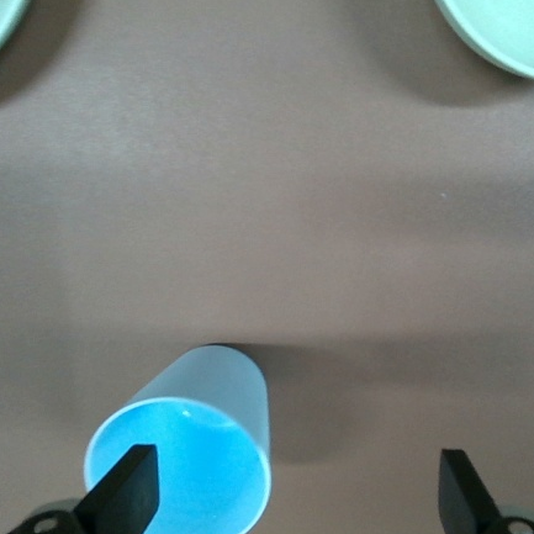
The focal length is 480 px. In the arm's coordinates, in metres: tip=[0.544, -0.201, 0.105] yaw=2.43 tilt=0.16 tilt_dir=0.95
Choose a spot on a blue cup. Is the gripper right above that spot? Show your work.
Blue cup: at (225, 479)
Spot straight below the gripper: (308, 355)
Gap right in the image ≈ -0.043 m
Gap up in the image ≈ -0.050 m
Image right, in the arm's axes = (cos(yaw), sin(yaw)) = (cos(2.43), sin(2.43)) = (-0.757, 0.653)
Image up, in the arm's axes = (-sin(yaw), cos(yaw)) = (-0.653, -0.757)
Move = gap right × image right + gap up × image up = -0.043 × (-0.757, 0.653) + (-0.050) × (-0.653, -0.757) = (0.065, 0.010) m
New position = tip + move = (0.544, -0.201) + (0.065, 0.010) = (0.609, -0.191) m
Distance to move = √(0.065² + 0.010²) = 0.066 m
Lined up (within 0.02 m)? 0.066 ≥ 0.02, so no
